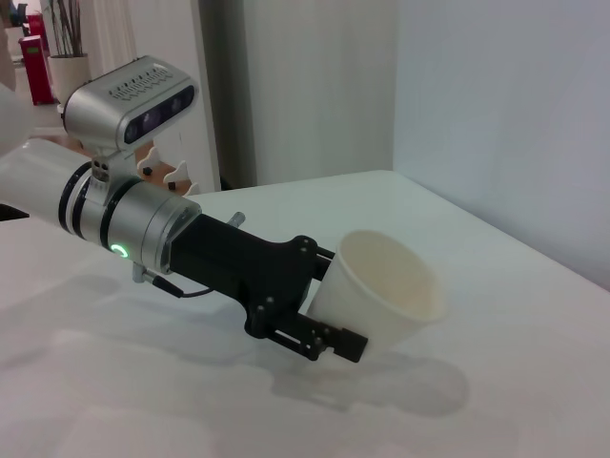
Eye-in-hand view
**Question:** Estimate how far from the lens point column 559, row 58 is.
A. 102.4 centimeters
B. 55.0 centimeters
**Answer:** B

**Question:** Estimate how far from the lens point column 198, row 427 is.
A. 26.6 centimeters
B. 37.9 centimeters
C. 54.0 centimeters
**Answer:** B

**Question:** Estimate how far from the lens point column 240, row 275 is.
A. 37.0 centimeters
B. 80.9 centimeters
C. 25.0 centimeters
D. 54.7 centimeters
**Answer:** A

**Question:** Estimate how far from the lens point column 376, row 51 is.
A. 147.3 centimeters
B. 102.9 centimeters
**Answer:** B

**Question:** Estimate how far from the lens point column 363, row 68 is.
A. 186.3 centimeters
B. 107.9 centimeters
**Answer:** B

